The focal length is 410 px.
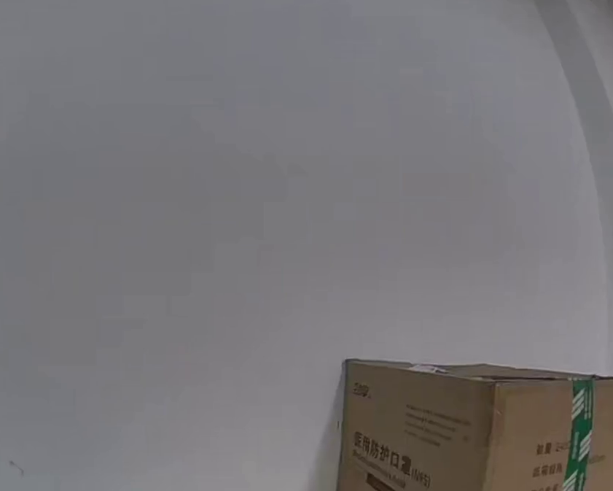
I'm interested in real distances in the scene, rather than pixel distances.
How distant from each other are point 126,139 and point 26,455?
0.934 m

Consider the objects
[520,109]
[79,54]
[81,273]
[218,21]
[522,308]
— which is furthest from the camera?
[520,109]

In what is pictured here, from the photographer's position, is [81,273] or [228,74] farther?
[228,74]

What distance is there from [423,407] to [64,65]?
4.418ft

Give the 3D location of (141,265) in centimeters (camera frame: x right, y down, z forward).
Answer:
(-42.7, 4.5, 102.6)

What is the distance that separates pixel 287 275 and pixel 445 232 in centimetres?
56.3

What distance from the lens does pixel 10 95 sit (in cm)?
101.0

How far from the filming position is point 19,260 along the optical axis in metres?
0.921

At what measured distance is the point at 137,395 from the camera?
3.112ft

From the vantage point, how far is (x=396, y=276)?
1256mm

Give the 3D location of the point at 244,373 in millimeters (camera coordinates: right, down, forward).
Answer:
(-159, 337, 1054)

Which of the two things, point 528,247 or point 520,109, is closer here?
point 528,247

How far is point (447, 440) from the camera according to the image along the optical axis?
69.2 centimetres

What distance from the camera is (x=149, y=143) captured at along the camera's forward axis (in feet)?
3.626

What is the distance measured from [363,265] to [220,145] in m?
0.534

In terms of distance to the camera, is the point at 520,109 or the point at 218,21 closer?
the point at 218,21

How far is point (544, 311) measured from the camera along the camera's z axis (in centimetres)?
143.5

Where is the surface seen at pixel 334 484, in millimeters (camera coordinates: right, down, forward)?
(115, 679, 1077)

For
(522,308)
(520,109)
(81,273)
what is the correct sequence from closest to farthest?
1. (81,273)
2. (522,308)
3. (520,109)

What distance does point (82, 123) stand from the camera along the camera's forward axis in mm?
1058

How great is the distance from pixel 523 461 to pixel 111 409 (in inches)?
37.57

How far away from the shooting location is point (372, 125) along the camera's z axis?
1.339 metres

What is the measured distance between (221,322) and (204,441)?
32.3cm
